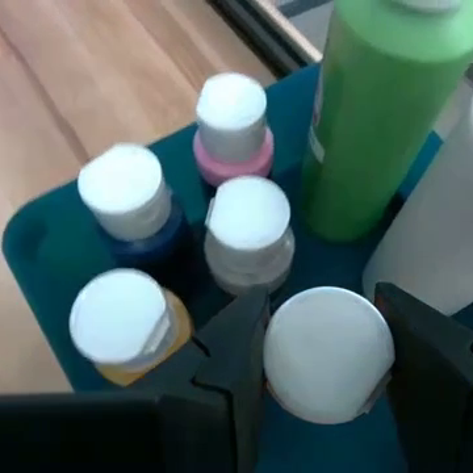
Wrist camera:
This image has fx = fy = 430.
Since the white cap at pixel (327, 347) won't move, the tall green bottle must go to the left in the image to meet it.
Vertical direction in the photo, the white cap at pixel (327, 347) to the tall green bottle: up.
